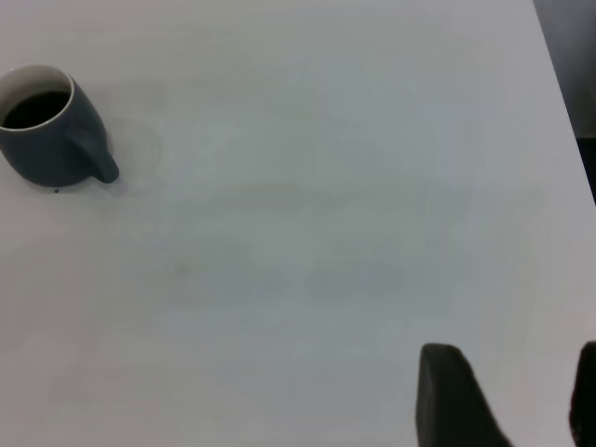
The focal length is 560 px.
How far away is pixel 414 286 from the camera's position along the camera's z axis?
51.1 cm

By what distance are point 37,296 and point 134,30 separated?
337 millimetres

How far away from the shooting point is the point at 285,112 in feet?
2.00

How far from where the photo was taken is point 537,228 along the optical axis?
0.54 meters

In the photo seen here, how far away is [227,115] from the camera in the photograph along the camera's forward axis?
1.985 feet

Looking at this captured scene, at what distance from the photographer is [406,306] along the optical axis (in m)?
0.50

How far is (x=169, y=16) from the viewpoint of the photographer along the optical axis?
2.224 feet

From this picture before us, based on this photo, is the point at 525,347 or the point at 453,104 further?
the point at 453,104

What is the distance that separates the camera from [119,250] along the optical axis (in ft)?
1.72

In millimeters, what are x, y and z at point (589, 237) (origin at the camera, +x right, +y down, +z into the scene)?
(279, 8, 540)

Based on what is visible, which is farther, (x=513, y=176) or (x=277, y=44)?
(x=277, y=44)

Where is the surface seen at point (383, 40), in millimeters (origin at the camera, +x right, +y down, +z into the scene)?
(105, -219, 665)

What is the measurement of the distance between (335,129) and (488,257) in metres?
0.20

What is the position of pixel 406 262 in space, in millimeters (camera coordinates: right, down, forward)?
(105, 31, 523)

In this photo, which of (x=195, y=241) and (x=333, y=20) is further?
(x=333, y=20)

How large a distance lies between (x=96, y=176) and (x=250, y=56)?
22.6 centimetres

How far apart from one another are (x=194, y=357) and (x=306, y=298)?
0.357 feet

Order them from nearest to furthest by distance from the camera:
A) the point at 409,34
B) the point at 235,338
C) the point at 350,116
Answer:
the point at 235,338
the point at 350,116
the point at 409,34

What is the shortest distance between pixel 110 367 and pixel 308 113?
1.059 ft

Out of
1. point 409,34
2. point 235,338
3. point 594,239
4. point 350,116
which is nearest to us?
point 235,338

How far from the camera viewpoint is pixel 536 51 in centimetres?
65.9

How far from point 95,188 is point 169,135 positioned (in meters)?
0.09

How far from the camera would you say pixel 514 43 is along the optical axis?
0.67m
